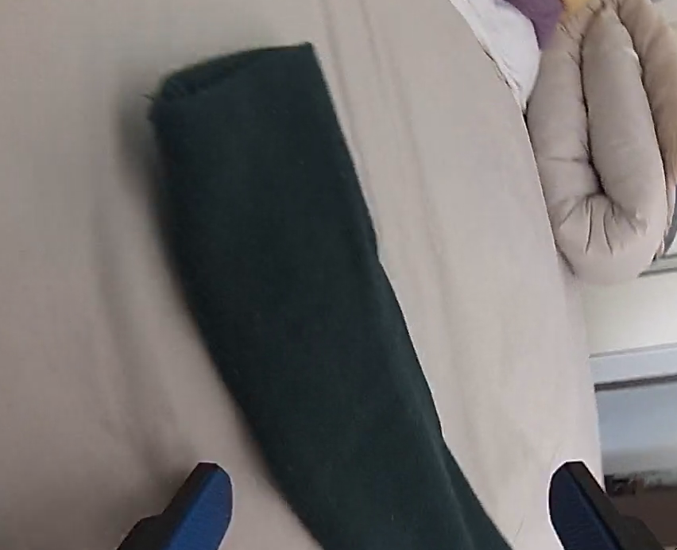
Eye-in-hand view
Operator: How far is point (x=86, y=67) to point (x=415, y=280) in millimeters? Tell me briefly.
Robot: That's roughly 217 mm.
Operator: Point (x=86, y=67) or point (x=415, y=280), which one's closer? Tell me briefly.
Robot: Point (x=86, y=67) is the nearer one.
Operator: in the picture how much farther away point (x=508, y=377) is than point (x=185, y=540)
Use millimeters. Tell me briefly.
Robot: About 352 mm.
Operator: Find the distance between point (x=547, y=157) and the camera. Use millimeters. Tell me briefly.
Robot: Depth: 1154 mm.
